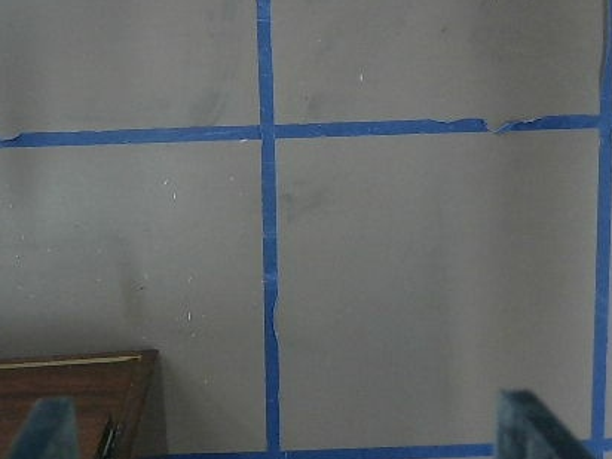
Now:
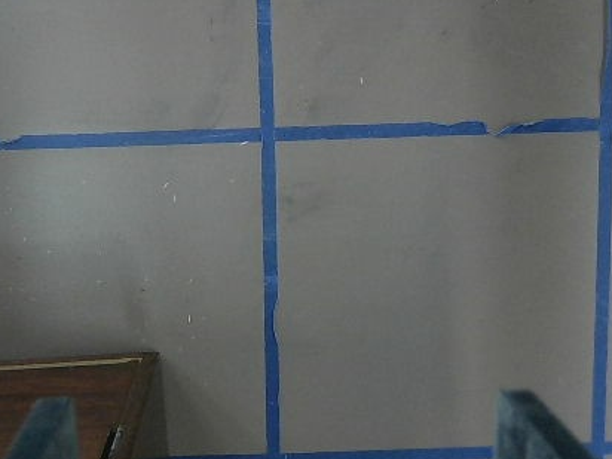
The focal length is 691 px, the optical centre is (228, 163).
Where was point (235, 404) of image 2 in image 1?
[235, 402]
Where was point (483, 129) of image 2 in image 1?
[483, 126]
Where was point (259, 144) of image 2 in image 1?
[258, 142]
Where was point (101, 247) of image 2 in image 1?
[101, 245]
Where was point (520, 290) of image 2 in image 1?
[520, 287]
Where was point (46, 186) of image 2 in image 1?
[45, 184]
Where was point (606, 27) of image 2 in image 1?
[606, 24]
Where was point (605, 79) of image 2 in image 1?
[604, 76]
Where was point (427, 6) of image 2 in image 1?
[426, 3]
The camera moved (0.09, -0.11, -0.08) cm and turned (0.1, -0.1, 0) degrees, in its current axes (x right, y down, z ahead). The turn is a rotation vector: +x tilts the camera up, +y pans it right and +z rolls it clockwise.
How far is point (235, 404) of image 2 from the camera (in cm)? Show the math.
Match in image 1: (235, 402)
Lens distortion: small
Without the rotation = (235, 402) rotated by (-0.1, 0.1, 0) degrees = (236, 403)
Shift in x = 236 - 235 = 1 px, too small to triangulate
Estimated depth ≈ 51.1 cm
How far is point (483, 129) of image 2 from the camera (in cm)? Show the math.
Match in image 1: (483, 126)
Lens distortion: small
Without the rotation = (483, 126) rotated by (-0.1, 0.1, 0) degrees = (484, 127)
Shift in y = 127 - 129 = -2 px, too small to triangulate
Estimated depth ≈ 49.2 cm
